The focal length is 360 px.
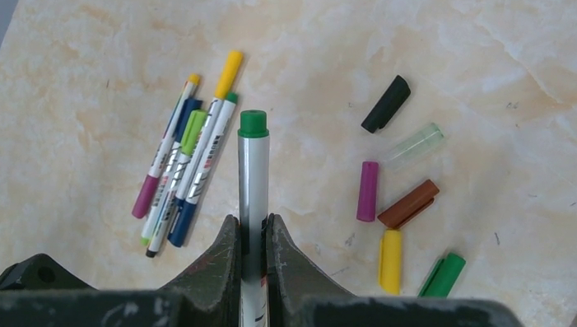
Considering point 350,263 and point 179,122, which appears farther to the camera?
point 179,122

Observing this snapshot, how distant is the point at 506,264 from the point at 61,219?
1.341ft

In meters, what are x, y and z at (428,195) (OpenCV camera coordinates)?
(0.089, 0.021, 0.233)

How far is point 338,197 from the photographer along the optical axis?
263 millimetres

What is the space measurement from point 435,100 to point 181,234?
224mm

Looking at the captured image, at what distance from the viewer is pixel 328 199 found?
0.871 ft

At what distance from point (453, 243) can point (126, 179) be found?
289 mm

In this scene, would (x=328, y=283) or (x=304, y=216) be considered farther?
(x=304, y=216)

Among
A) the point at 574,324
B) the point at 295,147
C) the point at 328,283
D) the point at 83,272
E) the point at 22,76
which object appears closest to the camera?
the point at 328,283

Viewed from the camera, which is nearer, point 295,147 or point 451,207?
point 451,207

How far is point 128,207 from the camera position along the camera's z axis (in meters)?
0.336

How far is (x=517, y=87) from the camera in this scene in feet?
0.752

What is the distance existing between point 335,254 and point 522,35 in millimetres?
186

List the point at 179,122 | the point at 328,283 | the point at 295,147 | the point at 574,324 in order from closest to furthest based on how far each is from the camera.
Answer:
the point at 328,283
the point at 574,324
the point at 295,147
the point at 179,122

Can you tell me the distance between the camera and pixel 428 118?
0.246m

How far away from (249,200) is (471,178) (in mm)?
168

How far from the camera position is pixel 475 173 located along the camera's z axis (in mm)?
233

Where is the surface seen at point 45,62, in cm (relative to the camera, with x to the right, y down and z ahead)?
(-28.7, -12.0, 40.3)

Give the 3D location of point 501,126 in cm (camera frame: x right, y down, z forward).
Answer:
(13.3, -2.3, 23.0)

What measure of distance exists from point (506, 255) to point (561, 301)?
0.116ft

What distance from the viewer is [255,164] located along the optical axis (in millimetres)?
123

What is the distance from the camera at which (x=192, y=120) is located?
30.1 cm

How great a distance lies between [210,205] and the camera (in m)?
0.303
